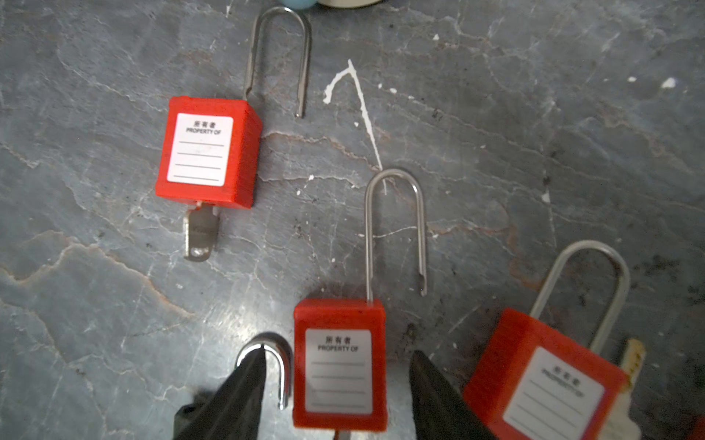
<question>Verify: TCP axis passes within 1.1in of the shackle. (yes/no)</question>
<answer>No</answer>
<question>Verify: TCP axis passes within 1.1in of the red padlock. (yes/no)</question>
<answer>Yes</answer>
<question>Report the distance the shackle lies ahead of the fingertips along the gripper's heading. [inches]</question>
<answer>2in</answer>
<question>Work out how far the red padlock is from the camera's viewpoint. [inches]</question>
<answer>4in</answer>
